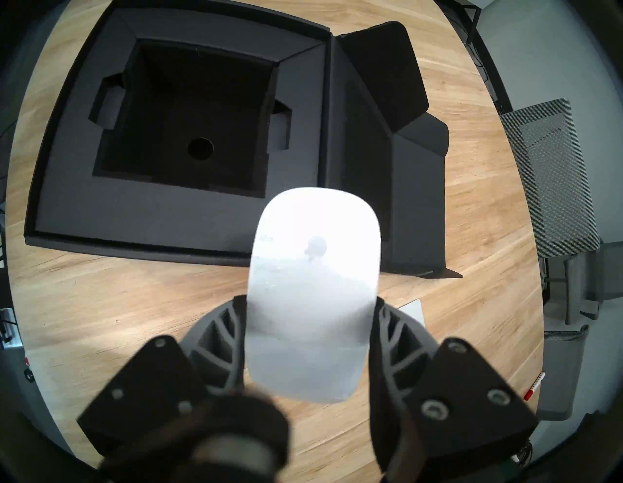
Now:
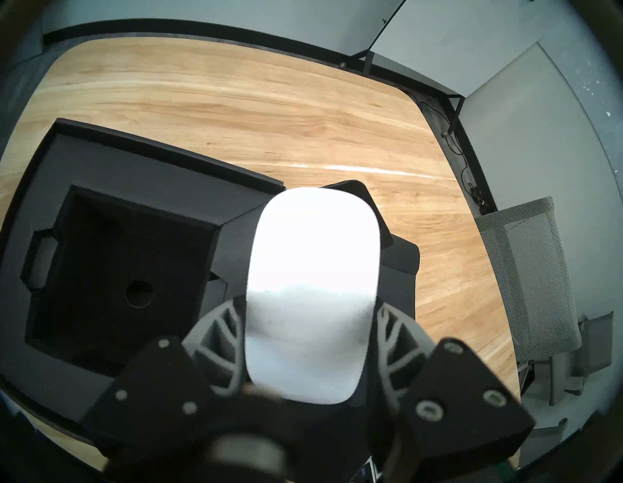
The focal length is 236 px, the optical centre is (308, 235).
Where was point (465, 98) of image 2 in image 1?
[482, 10]
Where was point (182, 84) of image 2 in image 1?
out of view
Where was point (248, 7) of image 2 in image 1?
out of view
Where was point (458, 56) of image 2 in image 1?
out of view
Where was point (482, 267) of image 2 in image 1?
[506, 159]
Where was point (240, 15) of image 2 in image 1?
out of view
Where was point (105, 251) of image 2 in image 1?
[162, 113]
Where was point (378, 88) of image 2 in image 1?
out of view
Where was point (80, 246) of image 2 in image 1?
[142, 102]
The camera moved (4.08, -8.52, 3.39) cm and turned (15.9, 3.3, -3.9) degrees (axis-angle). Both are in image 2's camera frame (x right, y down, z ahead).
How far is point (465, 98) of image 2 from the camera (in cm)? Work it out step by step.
Match in image 1: (482, 10)
Lens distortion: too large to triangulate
Depth ≈ 203.7 cm
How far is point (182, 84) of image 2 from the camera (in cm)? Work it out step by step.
Match in image 1: out of view, so can't triangulate
Depth ≈ 37.5 cm
